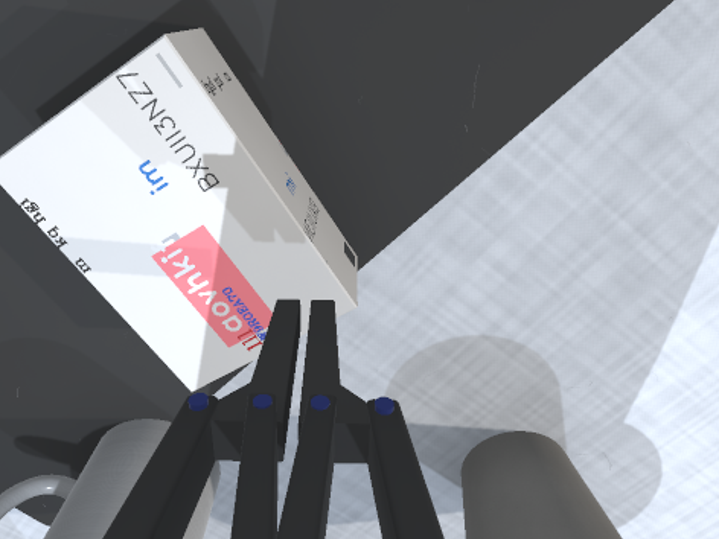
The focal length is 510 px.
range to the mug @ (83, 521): 9.5 inches
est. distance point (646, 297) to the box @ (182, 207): 8.8 inches
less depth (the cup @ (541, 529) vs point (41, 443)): the cup @ (541, 529)
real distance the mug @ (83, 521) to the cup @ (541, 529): 8.3 inches
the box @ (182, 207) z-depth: 7.4 inches
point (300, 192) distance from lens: 8.5 inches
